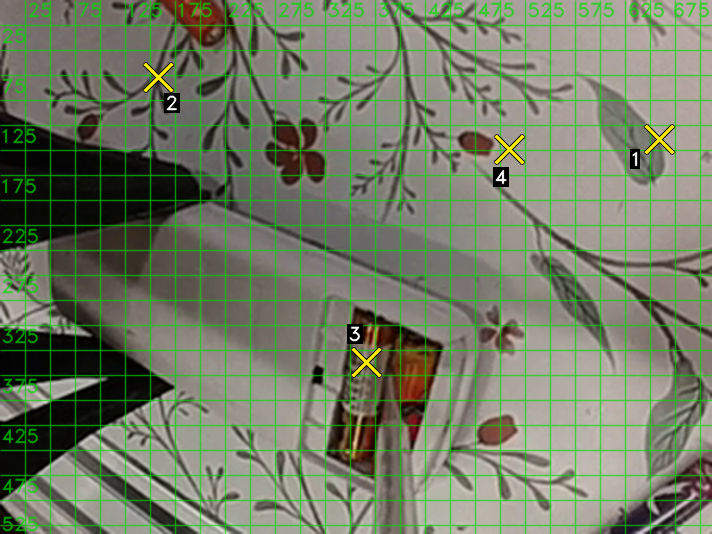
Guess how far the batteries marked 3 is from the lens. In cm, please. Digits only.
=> 16.2
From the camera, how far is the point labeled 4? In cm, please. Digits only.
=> 16.2
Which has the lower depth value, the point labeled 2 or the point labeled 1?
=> point labeled 1
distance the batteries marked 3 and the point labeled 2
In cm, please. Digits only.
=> 10.6
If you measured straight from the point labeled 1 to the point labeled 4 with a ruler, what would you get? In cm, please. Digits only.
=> 3.5
